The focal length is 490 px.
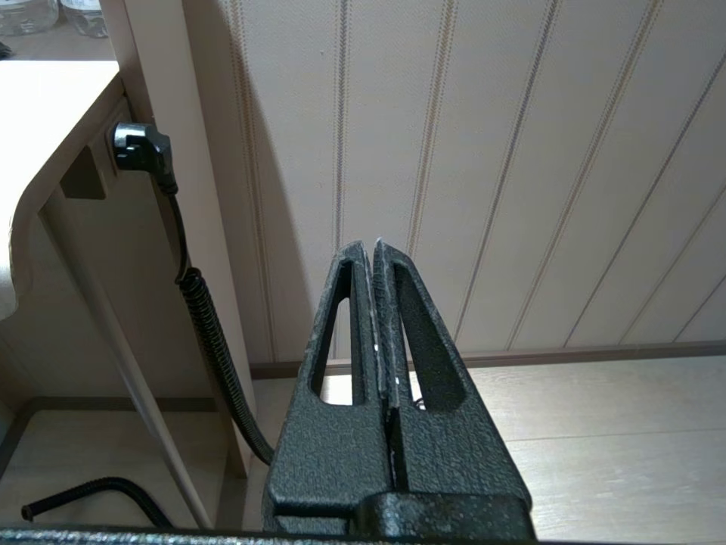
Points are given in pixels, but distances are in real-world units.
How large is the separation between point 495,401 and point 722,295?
1.644 feet

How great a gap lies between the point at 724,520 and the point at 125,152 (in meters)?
1.125

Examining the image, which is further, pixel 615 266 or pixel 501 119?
pixel 615 266

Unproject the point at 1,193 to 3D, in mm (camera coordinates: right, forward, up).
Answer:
(-197, 249, 43)

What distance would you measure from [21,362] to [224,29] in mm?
804

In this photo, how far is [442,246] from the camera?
868 millimetres

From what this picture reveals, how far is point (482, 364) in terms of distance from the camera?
111.2cm

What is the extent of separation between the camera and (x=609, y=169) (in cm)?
77.7

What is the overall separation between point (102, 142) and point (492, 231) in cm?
65.8

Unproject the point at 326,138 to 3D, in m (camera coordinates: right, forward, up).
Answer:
(-0.054, 0.691, 0.191)

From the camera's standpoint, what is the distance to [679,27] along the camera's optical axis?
2.056ft

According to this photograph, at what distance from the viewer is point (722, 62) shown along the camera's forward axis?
66.6cm

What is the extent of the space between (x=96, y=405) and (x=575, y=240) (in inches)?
41.25

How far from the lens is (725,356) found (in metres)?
1.148

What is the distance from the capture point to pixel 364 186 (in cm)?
75.8

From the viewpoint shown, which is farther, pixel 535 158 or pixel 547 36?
pixel 535 158

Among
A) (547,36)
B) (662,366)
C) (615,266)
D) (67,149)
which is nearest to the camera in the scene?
(67,149)

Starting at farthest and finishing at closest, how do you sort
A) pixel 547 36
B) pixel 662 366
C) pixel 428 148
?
1. pixel 662 366
2. pixel 428 148
3. pixel 547 36

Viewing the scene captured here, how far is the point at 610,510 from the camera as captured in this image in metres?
0.907

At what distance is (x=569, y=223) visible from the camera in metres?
0.853

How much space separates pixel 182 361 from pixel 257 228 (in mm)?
348

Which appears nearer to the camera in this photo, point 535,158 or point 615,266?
point 535,158

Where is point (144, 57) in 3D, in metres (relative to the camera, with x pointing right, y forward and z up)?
(-0.175, 0.376, 0.172)
